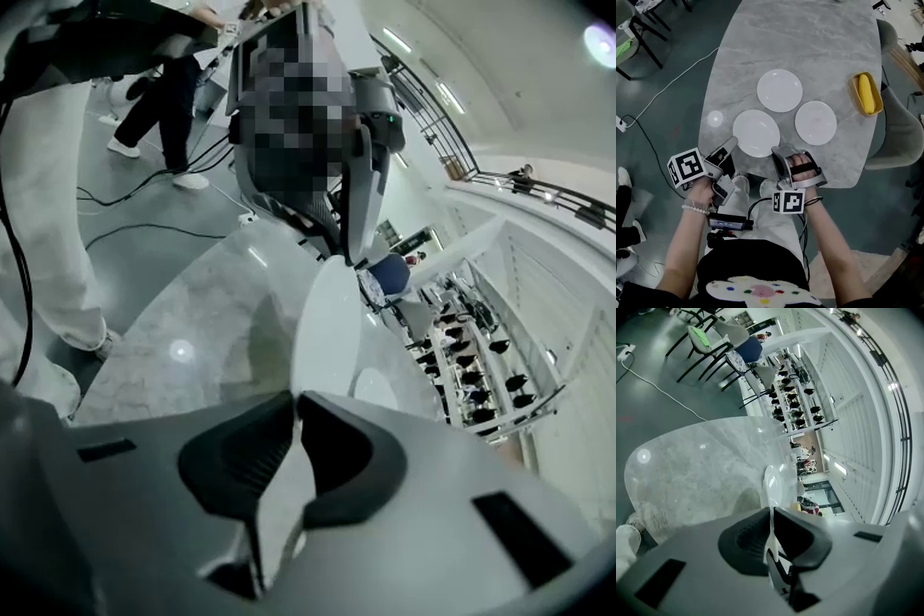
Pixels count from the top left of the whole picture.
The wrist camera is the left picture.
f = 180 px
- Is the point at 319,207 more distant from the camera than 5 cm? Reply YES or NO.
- YES
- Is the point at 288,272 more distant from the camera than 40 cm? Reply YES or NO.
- NO
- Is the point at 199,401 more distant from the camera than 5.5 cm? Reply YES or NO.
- YES
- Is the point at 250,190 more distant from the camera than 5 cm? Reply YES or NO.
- YES
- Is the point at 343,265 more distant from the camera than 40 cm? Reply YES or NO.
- NO
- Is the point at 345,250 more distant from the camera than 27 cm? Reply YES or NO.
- NO
